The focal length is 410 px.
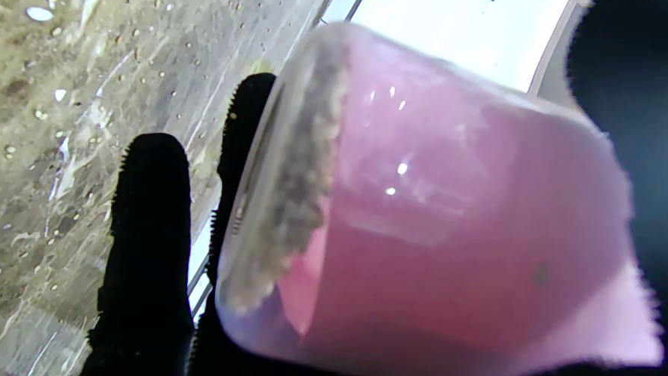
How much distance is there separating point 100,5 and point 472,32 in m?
0.634

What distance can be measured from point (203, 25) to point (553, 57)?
25.62 inches

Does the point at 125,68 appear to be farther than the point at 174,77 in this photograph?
No

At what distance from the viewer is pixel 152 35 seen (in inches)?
7.26

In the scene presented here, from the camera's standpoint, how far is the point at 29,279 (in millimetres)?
194

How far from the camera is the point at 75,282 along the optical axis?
0.798 ft

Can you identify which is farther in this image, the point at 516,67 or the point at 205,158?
the point at 516,67

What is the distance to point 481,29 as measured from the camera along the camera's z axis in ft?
2.175

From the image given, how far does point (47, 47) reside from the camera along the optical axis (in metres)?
0.131

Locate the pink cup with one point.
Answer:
(434, 234)

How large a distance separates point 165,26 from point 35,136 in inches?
3.01

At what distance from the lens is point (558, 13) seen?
68.6 centimetres

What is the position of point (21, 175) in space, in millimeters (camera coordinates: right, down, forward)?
(-113, -5, 151)

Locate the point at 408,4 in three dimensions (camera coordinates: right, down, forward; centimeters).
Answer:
(12.1, -29.8, 64.8)

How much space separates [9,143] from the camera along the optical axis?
137mm

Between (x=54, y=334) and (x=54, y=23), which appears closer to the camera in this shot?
(x=54, y=23)

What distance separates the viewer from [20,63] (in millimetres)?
124

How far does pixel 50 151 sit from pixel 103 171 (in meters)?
0.048
